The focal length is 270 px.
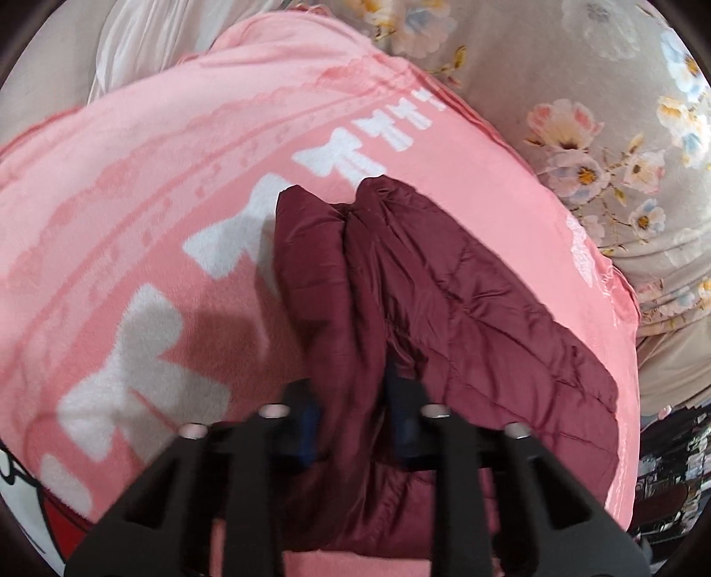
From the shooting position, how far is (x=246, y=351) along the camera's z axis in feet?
0.50

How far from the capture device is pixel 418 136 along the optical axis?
42.3cm

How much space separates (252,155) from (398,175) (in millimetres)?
180

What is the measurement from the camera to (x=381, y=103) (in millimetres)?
426

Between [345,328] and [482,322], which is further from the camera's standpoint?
[482,322]

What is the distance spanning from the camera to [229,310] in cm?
16.1

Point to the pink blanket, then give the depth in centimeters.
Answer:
(133, 223), 15.2 centimeters

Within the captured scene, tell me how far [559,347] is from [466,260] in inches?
6.13

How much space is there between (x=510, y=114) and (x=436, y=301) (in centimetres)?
65.5

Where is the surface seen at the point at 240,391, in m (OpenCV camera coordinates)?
(-0.066, 0.059, 0.141)

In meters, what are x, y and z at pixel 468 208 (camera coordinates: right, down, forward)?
(0.167, -0.118, 0.365)

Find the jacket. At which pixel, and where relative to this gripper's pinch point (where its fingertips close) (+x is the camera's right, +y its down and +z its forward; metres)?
(445, 287), offset (0.066, -0.036, 0.059)

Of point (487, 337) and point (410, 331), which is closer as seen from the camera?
point (410, 331)

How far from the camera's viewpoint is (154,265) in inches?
5.86

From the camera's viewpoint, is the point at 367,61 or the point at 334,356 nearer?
the point at 334,356

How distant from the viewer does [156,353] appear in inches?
5.02

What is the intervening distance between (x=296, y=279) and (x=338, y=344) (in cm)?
4.6

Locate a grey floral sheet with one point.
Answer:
[600,110]

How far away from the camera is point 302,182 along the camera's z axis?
0.24 m

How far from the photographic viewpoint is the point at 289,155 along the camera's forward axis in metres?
0.25
